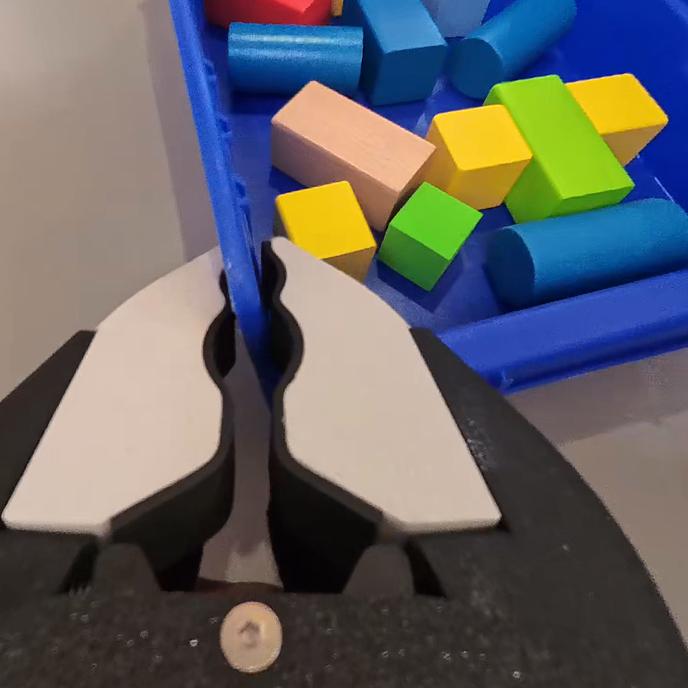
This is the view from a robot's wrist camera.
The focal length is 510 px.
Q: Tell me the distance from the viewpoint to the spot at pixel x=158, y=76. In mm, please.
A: 235 mm
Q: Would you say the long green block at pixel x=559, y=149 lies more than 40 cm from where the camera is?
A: No
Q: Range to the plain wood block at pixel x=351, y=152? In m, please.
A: 0.191 m
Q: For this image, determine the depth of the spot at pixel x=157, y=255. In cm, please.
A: 19.9 cm
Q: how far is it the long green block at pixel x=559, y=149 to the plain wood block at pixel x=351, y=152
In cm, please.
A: 7.8 cm
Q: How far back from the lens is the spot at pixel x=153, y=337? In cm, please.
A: 8.8 cm
